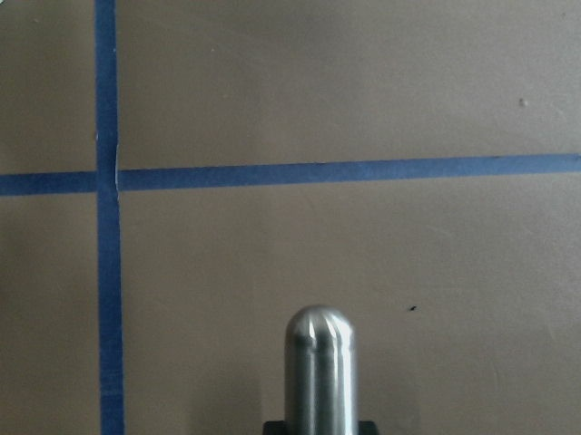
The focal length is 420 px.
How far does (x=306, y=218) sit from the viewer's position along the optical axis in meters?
0.20

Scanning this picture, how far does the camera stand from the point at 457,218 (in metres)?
0.21

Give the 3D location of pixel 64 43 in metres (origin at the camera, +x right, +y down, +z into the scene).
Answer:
(-0.106, -0.083, 0.197)

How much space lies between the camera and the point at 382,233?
20.1cm

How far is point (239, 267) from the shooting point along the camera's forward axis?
0.630 ft

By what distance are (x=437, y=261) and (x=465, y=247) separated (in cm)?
1.6

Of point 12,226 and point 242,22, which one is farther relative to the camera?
point 242,22

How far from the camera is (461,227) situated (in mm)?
205

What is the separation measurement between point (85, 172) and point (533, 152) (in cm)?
21.7

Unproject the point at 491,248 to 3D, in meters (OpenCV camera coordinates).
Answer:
(0.098, 0.014, 0.205)

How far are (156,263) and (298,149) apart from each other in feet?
0.28

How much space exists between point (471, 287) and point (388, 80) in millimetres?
110

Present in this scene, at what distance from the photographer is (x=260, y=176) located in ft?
0.65

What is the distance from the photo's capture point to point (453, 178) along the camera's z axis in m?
0.21

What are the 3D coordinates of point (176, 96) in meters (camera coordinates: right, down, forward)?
(-0.054, -0.058, 0.199)

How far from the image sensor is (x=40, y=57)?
195 millimetres

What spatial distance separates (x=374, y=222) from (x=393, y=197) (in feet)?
0.05

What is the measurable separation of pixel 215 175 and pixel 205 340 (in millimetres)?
75

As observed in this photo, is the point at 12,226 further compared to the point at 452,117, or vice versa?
the point at 452,117

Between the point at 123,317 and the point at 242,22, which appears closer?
the point at 123,317

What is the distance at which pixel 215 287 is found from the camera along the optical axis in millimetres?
190
